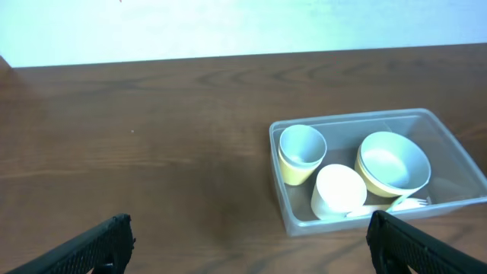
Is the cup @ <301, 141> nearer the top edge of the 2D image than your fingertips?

yes

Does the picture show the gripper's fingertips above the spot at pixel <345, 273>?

yes

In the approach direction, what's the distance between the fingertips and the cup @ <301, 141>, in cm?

31.1 cm

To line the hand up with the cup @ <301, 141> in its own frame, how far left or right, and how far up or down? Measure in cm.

9.7 cm right, 12.2 cm down

